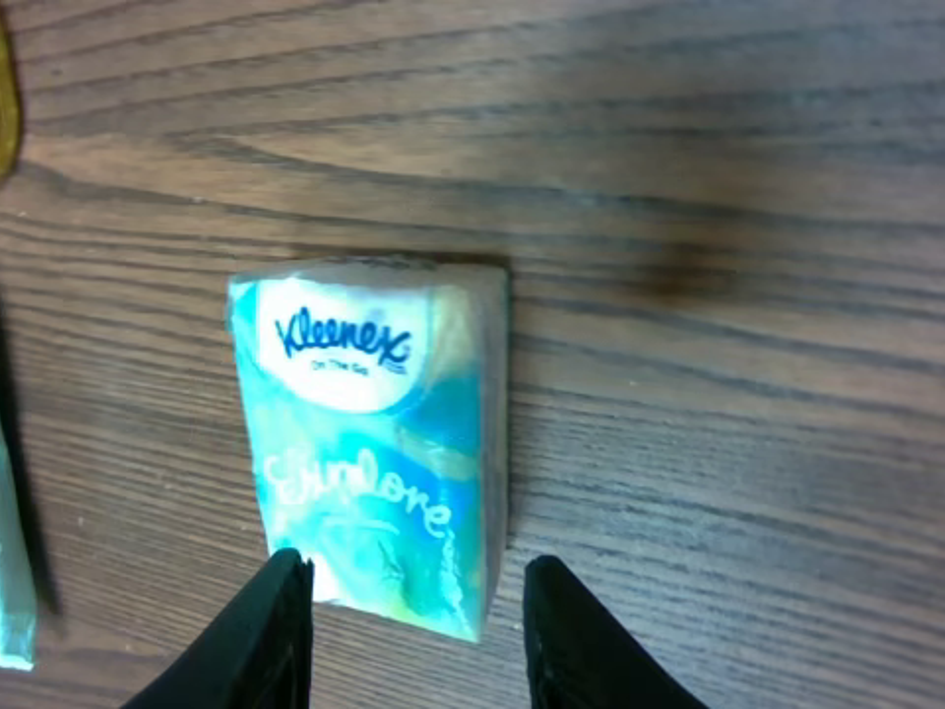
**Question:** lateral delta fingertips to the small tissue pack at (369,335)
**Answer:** Left: 1.2 cm

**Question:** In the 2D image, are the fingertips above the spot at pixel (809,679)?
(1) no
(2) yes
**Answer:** 2

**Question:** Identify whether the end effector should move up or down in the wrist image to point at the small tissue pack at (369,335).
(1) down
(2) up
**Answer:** 2

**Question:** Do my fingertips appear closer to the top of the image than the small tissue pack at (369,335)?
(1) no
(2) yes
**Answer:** 1

